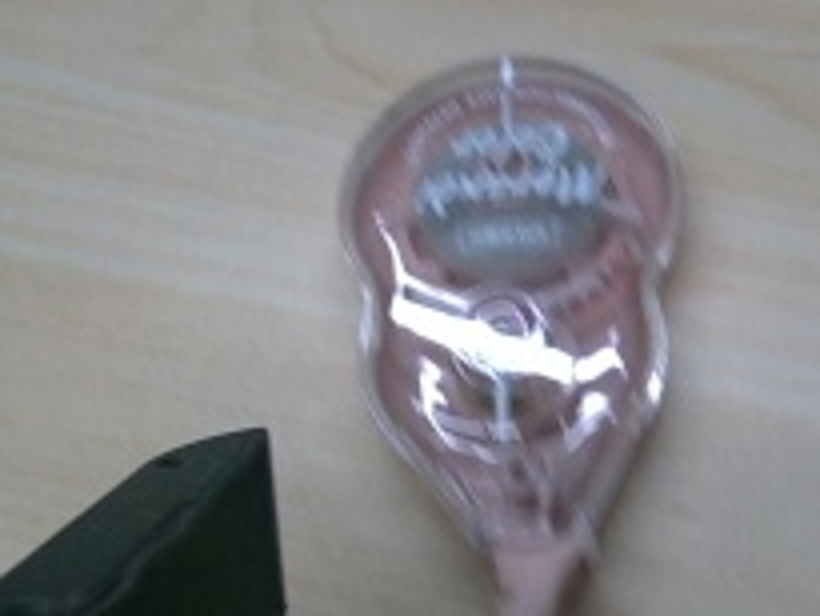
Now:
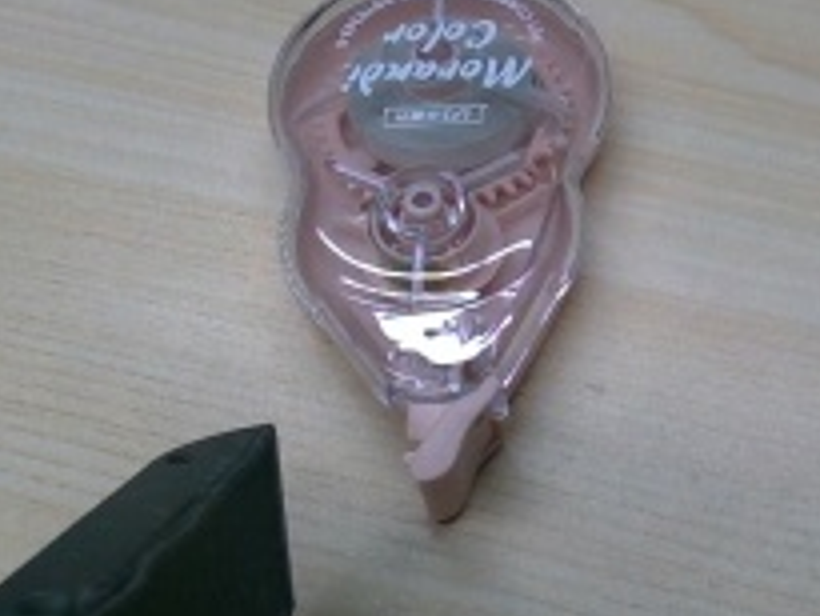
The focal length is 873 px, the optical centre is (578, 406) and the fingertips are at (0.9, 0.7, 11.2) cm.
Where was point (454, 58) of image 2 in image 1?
[525, 169]
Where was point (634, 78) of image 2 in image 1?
[704, 167]
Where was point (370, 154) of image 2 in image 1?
[441, 264]
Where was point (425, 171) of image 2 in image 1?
[501, 289]
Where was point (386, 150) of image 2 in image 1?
[458, 262]
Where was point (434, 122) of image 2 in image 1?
[508, 239]
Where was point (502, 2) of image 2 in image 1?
[570, 104]
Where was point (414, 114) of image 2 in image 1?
[487, 230]
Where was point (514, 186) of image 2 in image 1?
[589, 296]
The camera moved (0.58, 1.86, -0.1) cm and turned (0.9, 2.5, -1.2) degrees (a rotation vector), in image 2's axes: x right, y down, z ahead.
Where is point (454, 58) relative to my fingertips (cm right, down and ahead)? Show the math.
Same point in image 1: (525, 169)
Lens distortion: small
Corrected for the turn = (525, 169) rotated by (-0.9, -2.5, 1.2) degrees = (492, 181)
Parallax in y = 181 - 58 = 123 px
Pixels from centre = 181 - 406 = -225 px
Depth = (focal length × move down - pixels from centre × move ahead) / parallax = (873 × 1.86 - (-225) × (-0.1)) / 123 = (1623.78 - 22.5) / 123 = 1601.28 / 123 = 13.0 cm
Right of the camera = (x - centre x) × depth / focal length = (454 - 578) × 13.0 / 873 = -1.8 cm
Down from the camera = (y - centre y) × depth / focal length = (58 - 406) × 13.0 / 873 = -5.2 cm
From the fingertips = (right, down, depth) - fingertips = (-1.8, -5.2, 13.0) - (0.9, 0.7, 11.2) = (-2.7, -5.9, 1.8) cm
Would closing now pinch that exact spot? no
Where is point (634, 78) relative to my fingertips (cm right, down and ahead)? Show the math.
Same point in image 1: (704, 167)
Lens distortion: small
Corrected for the turn = (704, 167) rotated by (-0.9, -2.5, 1.2) degrees = (670, 185)
Parallax in y = 185 - 78 = 107 px
Pixels from centre = 185 - 406 = -221 px
Depth = (focal length × move down - pixels from centre × move ahead) / parallax = (873 × 1.86 - (-221) × (-0.1)) / 107 = (1623.78 - 22.1) / 107 = 1601.68 / 107 = 15.0 cm
Right of the camera = (x - centre x) × depth / focal length = (634 - 578) × 15.0 / 873 = 1.0 cm
Down from the camera = (y - centre y) × depth / focal length = (78 - 406) × 15.0 / 873 = -5.6 cm
From the fingertips = (right, down, depth) - fingertips = (1.0, -5.6, 15.0) - (0.9, 0.7, 11.2) = (0.1, -6.3, 3.8) cm
Would closing now pinch that exact spot? no
